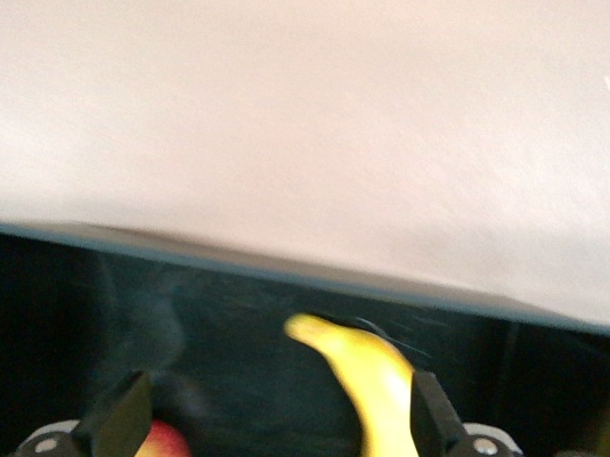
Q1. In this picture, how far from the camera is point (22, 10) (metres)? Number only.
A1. 0.266

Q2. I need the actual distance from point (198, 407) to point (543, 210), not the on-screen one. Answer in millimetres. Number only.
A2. 256

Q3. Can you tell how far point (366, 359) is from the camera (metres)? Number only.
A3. 0.259

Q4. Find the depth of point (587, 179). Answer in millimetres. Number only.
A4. 282

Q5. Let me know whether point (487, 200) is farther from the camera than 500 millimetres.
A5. No

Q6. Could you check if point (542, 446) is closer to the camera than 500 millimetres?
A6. Yes

